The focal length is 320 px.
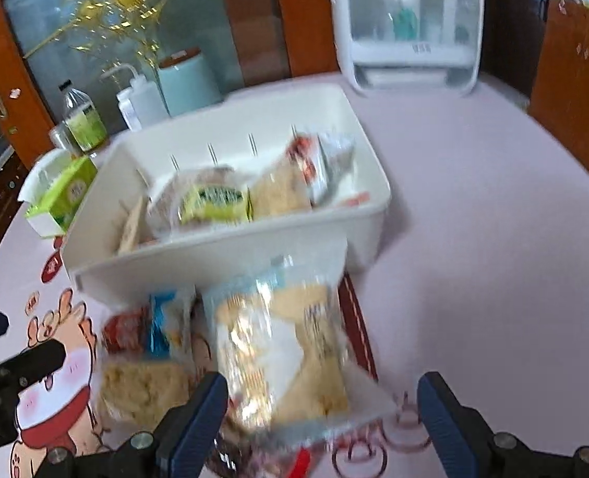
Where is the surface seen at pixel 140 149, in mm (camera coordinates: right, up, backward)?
(-224, 137, -416)

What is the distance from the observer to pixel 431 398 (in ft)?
0.289

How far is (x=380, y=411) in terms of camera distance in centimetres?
18.2

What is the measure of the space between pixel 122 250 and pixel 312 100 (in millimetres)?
295

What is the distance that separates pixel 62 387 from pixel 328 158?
39.2 centimetres

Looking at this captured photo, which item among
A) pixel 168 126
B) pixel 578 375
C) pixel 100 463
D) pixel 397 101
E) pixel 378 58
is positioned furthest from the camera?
pixel 397 101

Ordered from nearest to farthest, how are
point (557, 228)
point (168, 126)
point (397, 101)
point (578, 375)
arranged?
point (578, 375) → point (557, 228) → point (168, 126) → point (397, 101)

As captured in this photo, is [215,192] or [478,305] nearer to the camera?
[478,305]

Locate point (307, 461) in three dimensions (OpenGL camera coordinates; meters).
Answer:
(0.006, -0.137, -0.163)

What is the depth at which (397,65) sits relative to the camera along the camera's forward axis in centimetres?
47.7

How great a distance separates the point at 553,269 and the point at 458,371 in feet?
0.549

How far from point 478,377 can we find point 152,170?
48.2 centimetres

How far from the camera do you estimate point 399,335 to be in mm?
242

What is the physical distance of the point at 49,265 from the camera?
0.396m

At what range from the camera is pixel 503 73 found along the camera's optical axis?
2.336m

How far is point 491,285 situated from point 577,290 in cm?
11.1

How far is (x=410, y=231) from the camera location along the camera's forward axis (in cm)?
31.2

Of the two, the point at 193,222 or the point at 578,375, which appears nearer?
the point at 578,375

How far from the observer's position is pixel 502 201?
12.73 inches

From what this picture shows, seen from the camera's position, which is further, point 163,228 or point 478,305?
point 163,228

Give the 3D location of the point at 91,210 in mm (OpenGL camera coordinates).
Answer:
(-238, 42, -320)

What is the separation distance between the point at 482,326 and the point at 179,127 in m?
0.428

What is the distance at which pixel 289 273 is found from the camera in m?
0.247
